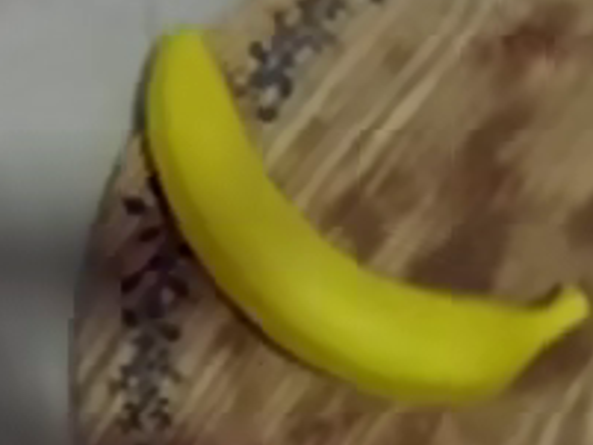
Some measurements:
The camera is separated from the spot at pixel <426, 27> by 356mm.
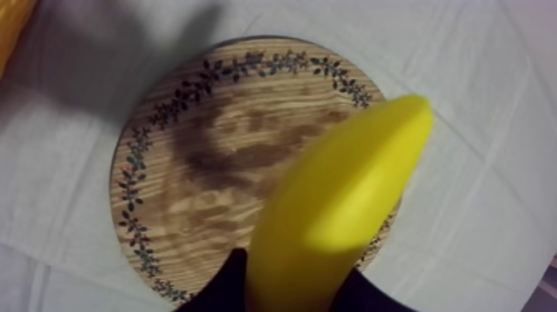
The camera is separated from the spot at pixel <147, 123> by 259mm.
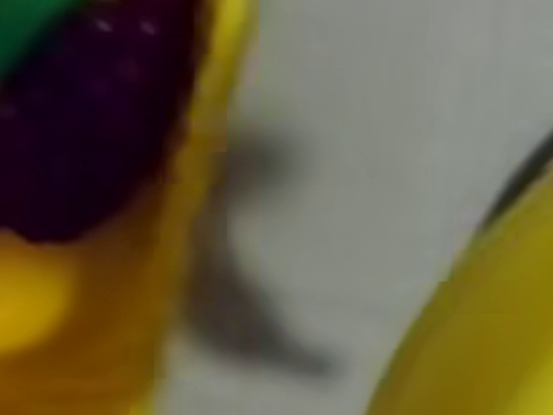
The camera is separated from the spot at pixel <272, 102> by 312mm.
